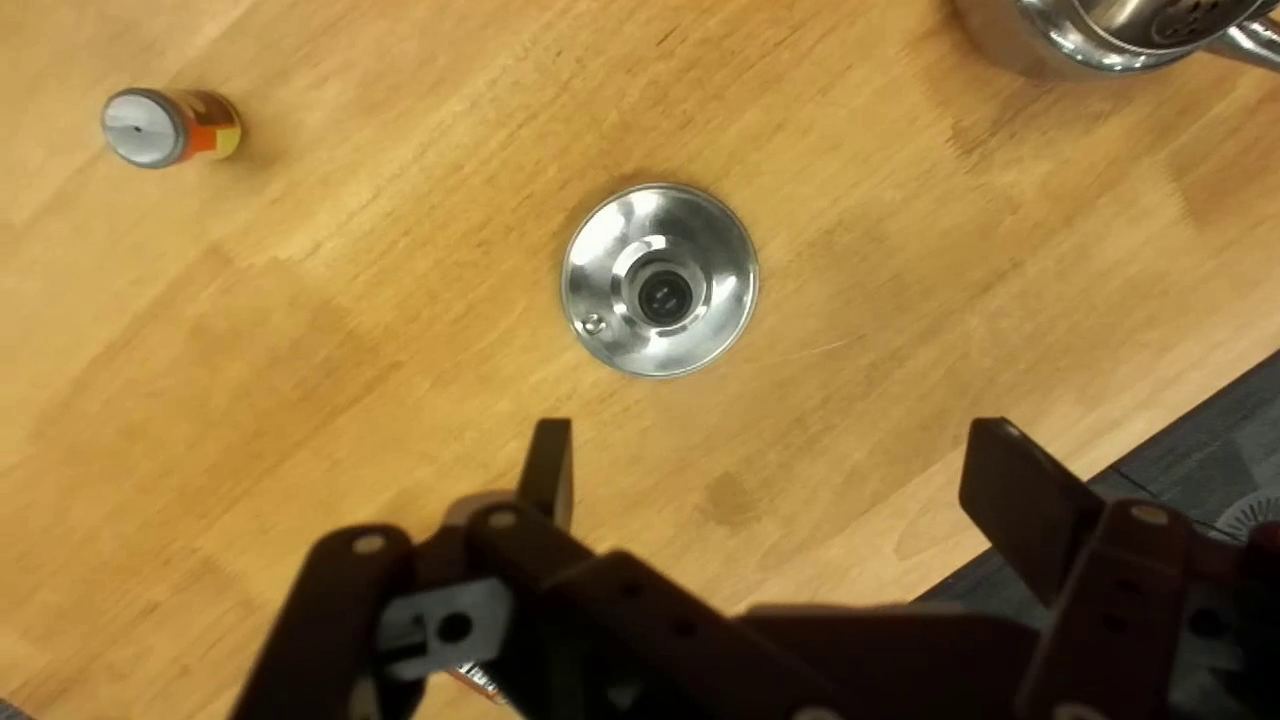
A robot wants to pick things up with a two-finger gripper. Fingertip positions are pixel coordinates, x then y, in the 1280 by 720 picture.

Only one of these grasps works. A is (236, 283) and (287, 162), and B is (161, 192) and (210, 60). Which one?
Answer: B

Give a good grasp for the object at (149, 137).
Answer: [[163, 59], [200, 189]]

